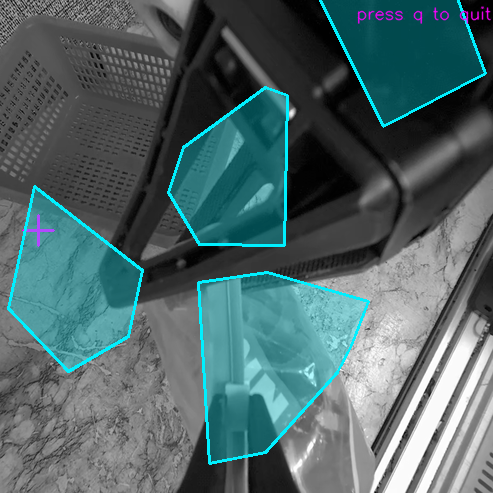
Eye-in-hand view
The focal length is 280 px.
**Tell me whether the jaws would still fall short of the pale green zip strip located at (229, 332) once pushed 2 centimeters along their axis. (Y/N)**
N

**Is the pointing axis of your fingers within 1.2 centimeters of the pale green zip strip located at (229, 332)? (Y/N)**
N

